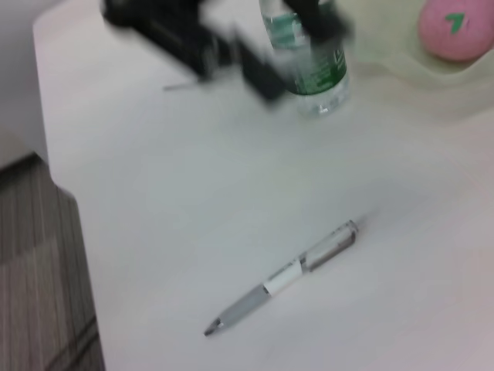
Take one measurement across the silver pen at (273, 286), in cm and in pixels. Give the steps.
Physical size ≈ 14.0 cm
Endpoints: (205, 335), (357, 227)
Apparent size = √((357 - 205)² + (335 - 227)²) = 186 px
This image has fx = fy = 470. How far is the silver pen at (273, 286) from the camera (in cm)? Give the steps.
Depth = focal length × physical size / apparent size = 470 × 14.0 / 186 = 35.4 cm
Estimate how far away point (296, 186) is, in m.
0.41
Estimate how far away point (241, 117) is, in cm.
47.8
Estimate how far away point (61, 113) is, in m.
0.58
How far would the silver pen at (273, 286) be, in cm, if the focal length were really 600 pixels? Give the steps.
Depth = focal length × physical size / apparent size = 600 × 14.0 / 186 = 45.2 cm
